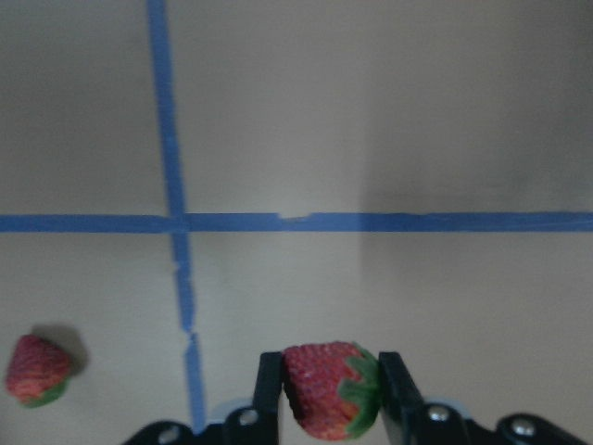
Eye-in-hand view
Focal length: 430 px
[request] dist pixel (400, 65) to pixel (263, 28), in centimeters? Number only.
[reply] 6.6
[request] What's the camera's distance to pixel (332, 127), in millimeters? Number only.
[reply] 209
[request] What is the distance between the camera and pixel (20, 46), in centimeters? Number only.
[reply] 21.2
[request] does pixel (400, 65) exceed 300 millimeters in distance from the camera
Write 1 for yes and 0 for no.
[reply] 0
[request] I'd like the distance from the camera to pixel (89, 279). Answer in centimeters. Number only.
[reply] 23.9
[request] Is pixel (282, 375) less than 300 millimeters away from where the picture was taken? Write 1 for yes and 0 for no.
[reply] 1
